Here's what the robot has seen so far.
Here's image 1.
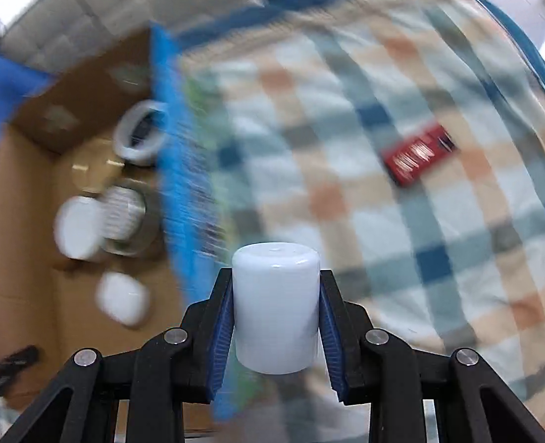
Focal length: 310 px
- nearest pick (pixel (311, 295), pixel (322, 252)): Pixel (311, 295)
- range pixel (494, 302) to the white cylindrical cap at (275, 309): 224 mm
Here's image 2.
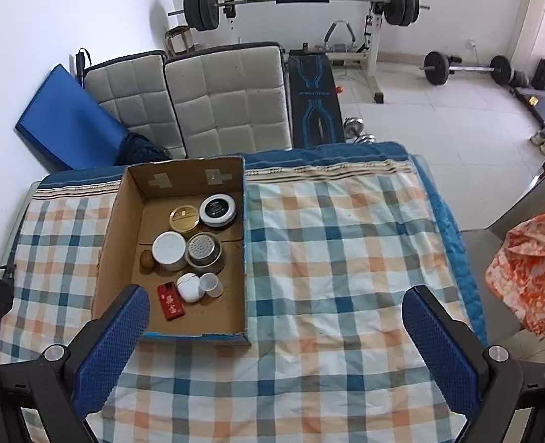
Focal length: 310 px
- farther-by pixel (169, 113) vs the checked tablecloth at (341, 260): 523 mm
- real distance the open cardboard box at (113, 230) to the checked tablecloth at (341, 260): 430 mm
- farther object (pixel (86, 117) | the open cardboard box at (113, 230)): Pixel (86, 117)
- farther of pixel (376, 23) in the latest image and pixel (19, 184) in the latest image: Pixel (376, 23) in the latest image
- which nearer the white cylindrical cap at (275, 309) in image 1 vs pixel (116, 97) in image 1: The white cylindrical cap at (275, 309) in image 1
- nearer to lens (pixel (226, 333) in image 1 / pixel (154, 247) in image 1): Pixel (226, 333) in image 1
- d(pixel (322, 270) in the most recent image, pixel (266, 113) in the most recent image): 667 mm
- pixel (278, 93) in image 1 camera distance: 304 mm
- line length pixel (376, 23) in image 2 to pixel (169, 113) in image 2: 1603 mm
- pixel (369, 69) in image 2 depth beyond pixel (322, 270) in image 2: 1469 mm
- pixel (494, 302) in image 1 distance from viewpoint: 206 mm
